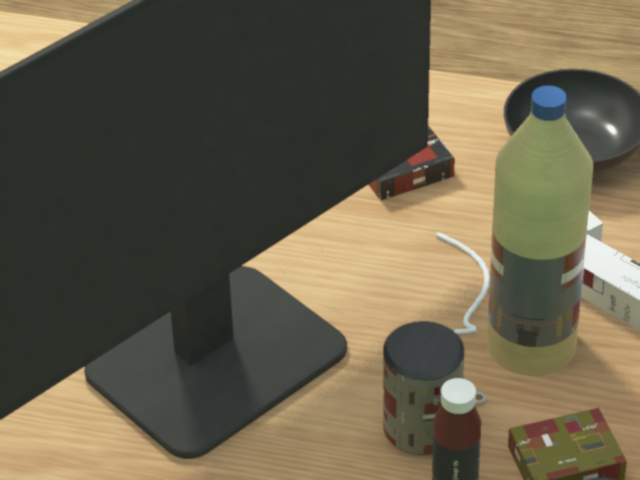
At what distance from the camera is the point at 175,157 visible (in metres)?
1.792

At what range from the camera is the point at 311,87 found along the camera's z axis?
6.165ft

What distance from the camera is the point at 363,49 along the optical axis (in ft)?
6.253

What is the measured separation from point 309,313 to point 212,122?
0.303 metres

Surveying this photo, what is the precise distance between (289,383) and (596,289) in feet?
1.061

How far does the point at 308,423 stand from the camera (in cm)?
194.2

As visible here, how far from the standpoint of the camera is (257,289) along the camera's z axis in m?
2.062

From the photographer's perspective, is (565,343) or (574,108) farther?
(574,108)

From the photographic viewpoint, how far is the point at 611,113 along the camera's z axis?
2244mm

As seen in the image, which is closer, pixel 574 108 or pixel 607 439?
pixel 607 439

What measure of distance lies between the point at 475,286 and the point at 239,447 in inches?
12.38

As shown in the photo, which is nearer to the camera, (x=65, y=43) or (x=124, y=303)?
(x=65, y=43)

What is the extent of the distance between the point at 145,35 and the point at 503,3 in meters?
1.920

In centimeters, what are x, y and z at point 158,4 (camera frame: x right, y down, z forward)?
(-13.2, -19.3, 167.7)

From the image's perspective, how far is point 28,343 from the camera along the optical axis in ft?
5.836

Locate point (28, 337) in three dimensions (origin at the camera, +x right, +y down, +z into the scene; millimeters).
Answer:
(-252, 84, 1775)

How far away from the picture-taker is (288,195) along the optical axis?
193.9 centimetres
